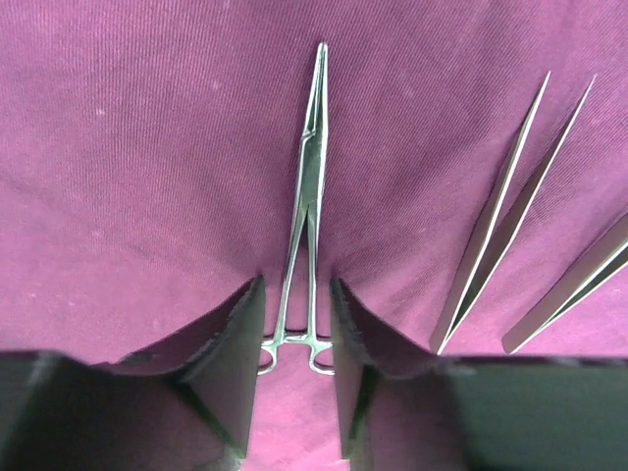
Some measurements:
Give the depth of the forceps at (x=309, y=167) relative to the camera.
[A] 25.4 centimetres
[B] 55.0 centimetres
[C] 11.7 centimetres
C
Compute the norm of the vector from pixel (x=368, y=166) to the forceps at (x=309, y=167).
1.8 centimetres
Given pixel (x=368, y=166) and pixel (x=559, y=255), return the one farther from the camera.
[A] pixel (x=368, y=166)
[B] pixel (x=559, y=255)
B
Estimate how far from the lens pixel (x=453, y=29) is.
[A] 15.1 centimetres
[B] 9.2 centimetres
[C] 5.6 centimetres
B
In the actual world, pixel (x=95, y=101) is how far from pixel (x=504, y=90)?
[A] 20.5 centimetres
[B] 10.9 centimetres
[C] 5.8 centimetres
B
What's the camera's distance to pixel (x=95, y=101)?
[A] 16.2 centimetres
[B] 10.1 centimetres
B
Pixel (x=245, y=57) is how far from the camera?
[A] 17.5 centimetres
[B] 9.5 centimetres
B
